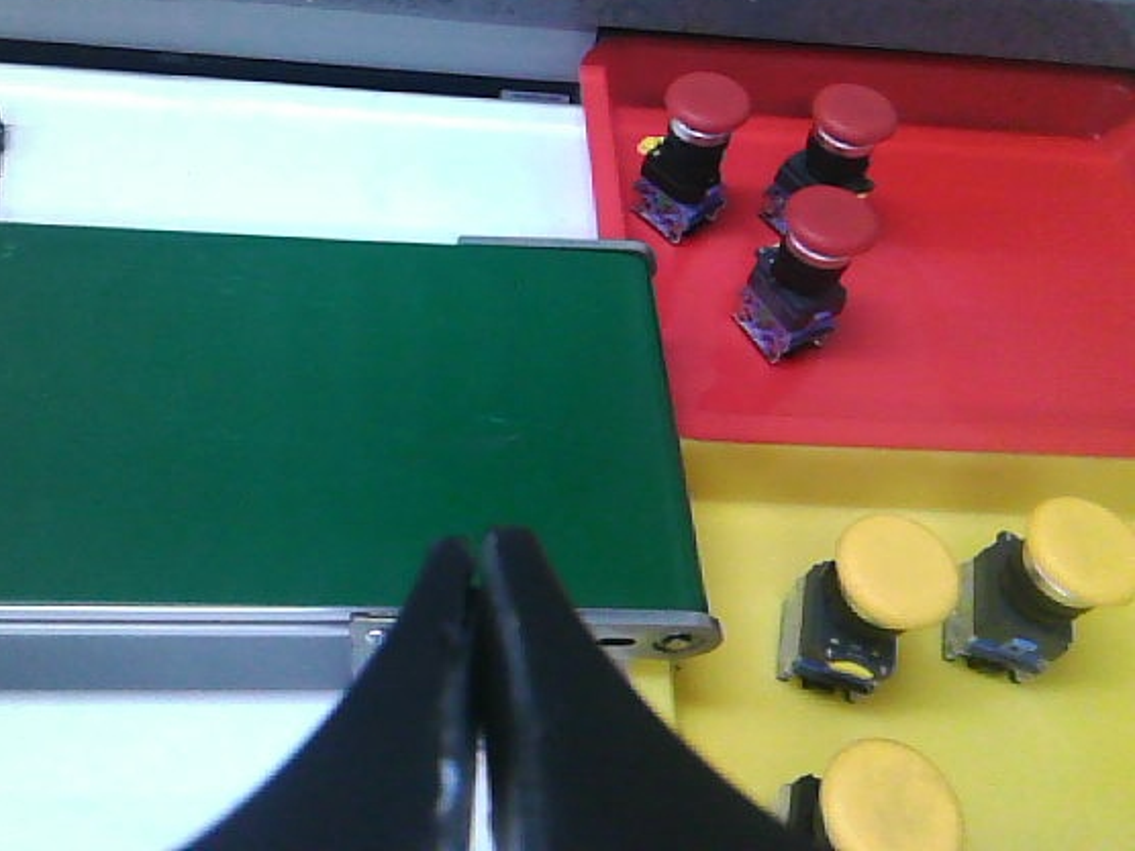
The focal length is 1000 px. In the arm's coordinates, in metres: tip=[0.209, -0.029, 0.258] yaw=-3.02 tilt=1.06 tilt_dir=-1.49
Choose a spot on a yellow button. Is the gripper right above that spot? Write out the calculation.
Yellow button: at (897, 570)
Where the gripper would land: below the image
Error right in the image ~ 0.135 m
Error up in the image ~ 0.095 m
Image right, in the arm's axes = (cos(yaw), sin(yaw)) = (cos(-3.02), sin(-3.02)) = (-0.993, -0.121)
Image up, in the arm's axes = (-sin(yaw), cos(yaw)) = (0.121, -0.993)
Move = error right * image right + error up * image up = 0.135 * (-0.993, -0.121) + 0.095 * (0.121, -0.993) = (-0.123, -0.111) m
Goal = tip + move = (0.209, -0.029) + (-0.123, -0.111) = (0.086, -0.140) m
Distance to move = sqrt((-0.123)**2 + (-0.111)**2) = 0.166 m
Lined up (within 0.02 m)? 0.166 >= 0.02, so no
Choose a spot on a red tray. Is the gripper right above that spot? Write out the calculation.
Red tray: at (987, 321)
Where the gripper would land: below the image
Error right in the image ~ 0.250 m
Error up in the image ~ 0.264 m
Image right, in the arm's axes = (cos(yaw), sin(yaw)) = (cos(-3.02), sin(-3.02)) = (-0.993, -0.121)
Image up, in the arm's axes = (-sin(yaw), cos(yaw)) = (0.121, -0.993)
Move = error right * image right + error up * image up = 0.250 * (-0.993, -0.121) + 0.264 * (0.121, -0.993) = (-0.216, -0.292) m
Goal = tip + move = (0.209, -0.029) + (-0.216, -0.292) = (-0.007, -0.321) m
Distance to move = sqrt((-0.216)**2 + (-0.292)**2) = 0.363 m
Lined up (within 0.02 m)? 0.363 >= 0.02, so no
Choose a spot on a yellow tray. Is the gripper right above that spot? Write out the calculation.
Yellow tray: at (1038, 758)
Where the gripper would land: below the image
Error right in the image ~ 0.205 m
Error up in the image ~ 0.066 m
Image right, in the arm's axes = (cos(yaw), sin(yaw)) = (cos(-3.02), sin(-3.02)) = (-0.993, -0.121)
Image up, in the arm's axes = (-sin(yaw), cos(yaw)) = (0.121, -0.993)
Move = error right * image right + error up * image up = 0.205 * (-0.993, -0.121) + 0.066 * (0.121, -0.993) = (-0.196, -0.090) m
Goal = tip + move = (0.209, -0.029) + (-0.196, -0.090) = (0.013, -0.119) m
Distance to move = sqrt((-0.196)**2 + (-0.090)**2) = 0.216 m
Lined up (within 0.02 m)? 0.216 >= 0.02, so no
